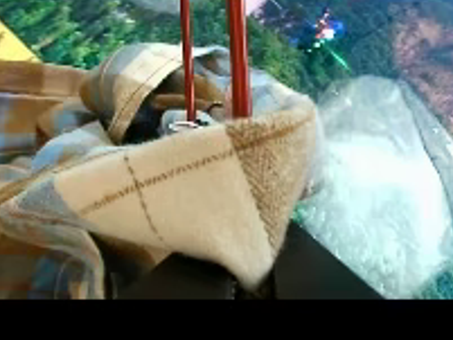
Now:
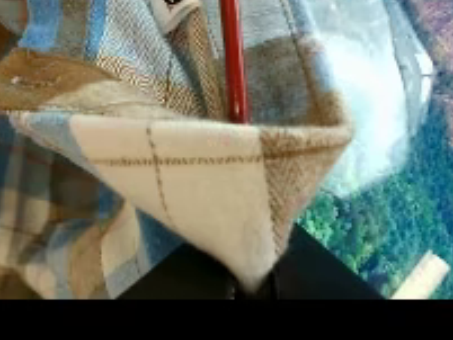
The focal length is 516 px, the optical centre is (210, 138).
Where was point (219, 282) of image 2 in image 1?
on the gripper
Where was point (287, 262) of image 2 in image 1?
on the gripper
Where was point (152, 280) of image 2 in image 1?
on the gripper
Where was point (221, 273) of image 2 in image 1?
on the gripper
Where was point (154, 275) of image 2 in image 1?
on the gripper
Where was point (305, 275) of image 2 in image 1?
on the gripper
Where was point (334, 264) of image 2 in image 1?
on the gripper
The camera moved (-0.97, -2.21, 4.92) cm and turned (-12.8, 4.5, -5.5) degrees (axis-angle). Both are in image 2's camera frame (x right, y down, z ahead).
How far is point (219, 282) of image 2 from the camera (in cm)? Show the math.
In image 1: it moves with the camera, so can't triangulate
Depth ≈ 11.7 cm
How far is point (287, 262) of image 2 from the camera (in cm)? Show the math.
In image 1: it moves with the camera, so can't triangulate
Depth ≈ 12.3 cm
